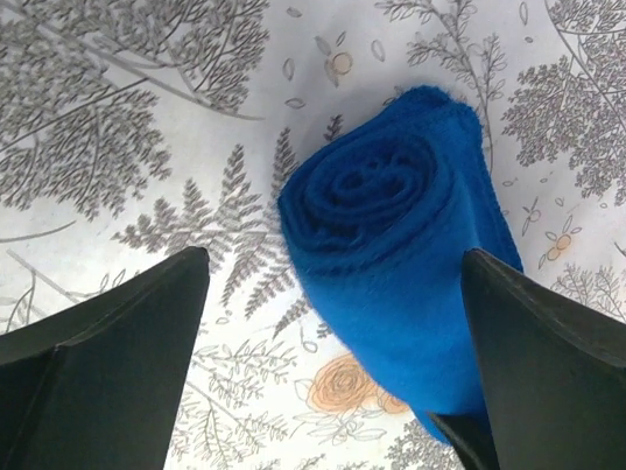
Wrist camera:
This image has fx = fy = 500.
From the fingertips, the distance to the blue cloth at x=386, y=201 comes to 0.027 m.
